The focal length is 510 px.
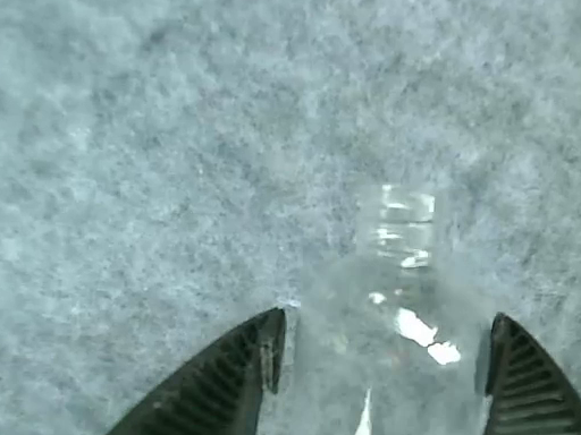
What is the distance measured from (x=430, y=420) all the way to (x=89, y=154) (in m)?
0.11

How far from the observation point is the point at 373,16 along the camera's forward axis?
119 mm

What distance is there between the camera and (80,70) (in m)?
0.12

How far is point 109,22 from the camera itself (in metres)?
0.12

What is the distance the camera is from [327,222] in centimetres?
12.7

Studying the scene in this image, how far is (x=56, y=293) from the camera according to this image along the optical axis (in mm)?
128

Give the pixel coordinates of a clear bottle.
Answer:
[393,297]

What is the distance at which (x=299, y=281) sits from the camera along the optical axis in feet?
0.42

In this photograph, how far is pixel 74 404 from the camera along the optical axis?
132 mm

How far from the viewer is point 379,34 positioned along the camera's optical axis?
0.12m

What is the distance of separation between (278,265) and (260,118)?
3.6 cm

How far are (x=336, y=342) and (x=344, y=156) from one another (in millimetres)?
47

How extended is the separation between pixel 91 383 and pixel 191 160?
6.1 cm

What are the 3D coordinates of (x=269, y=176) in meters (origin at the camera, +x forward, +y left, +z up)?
(0.125, 0.005, 0.010)

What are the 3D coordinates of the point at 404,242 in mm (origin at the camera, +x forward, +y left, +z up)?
(127, -29, -6)
